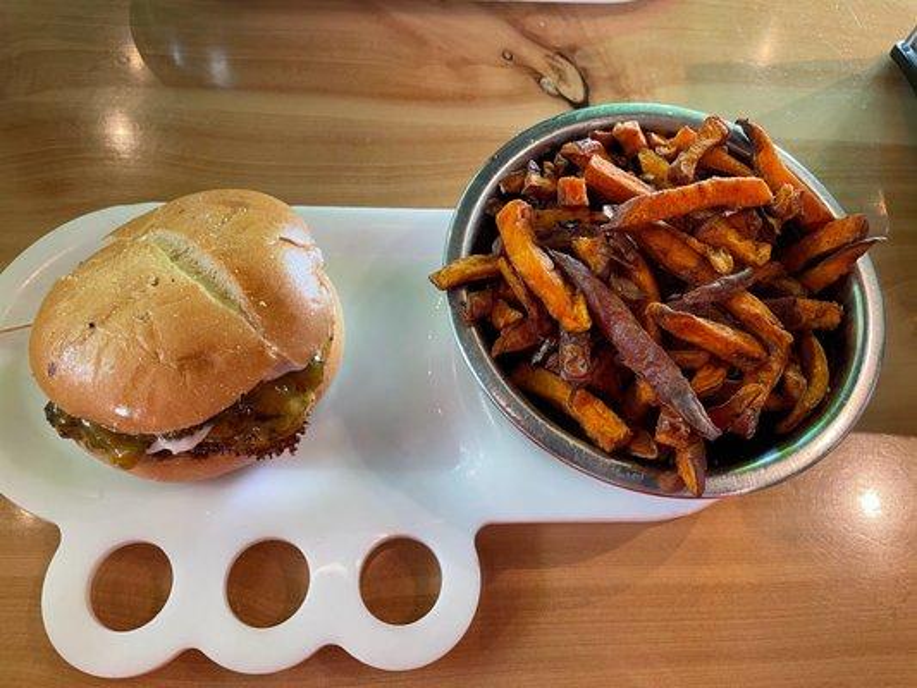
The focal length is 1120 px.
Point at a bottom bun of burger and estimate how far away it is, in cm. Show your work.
Location: (231, 460)
Endpoints: (138, 477), (341, 353)
Span in the image = sqrt((341 - 138)^2 + (477 - 353)^2) = 238 px
True span: about 8.4 cm
Distance = focal length * true span / span in the image = 1120 * 8.4 / 238 = 39.5 cm
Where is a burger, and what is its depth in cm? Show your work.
Location: (191, 337)
Endpoints: (54, 423), (319, 258)
Span in the image = sqrt((319 - 54)^2 + (423 - 258)^2) = 312 px
True span: about 10.7 cm
Distance = focal length * true span / span in the image = 1120 * 10.7 / 312 = 38.4 cm
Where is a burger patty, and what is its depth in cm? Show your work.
Location: (227, 429)
Endpoints: (62, 436), (310, 408)
Span in the image = sqrt((310 - 62)^2 + (436 - 408)^2) = 250 px
True span: about 8.7 cm
Distance = focal length * true span / span in the image = 1120 * 8.7 / 250 = 39.0 cm
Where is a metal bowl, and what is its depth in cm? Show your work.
Location: (728, 451)
Endpoints: (463, 196), (842, 437)
Span in the image = sqrt((842 - 463)^2 + (437 - 196)^2) = 449 px
True span: about 15.0 cm
Distance = focal length * true span / span in the image = 1120 * 15.0 / 449 = 37.4 cm
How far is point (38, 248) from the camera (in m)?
0.451
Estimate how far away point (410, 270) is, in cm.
45.6
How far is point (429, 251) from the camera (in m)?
0.460
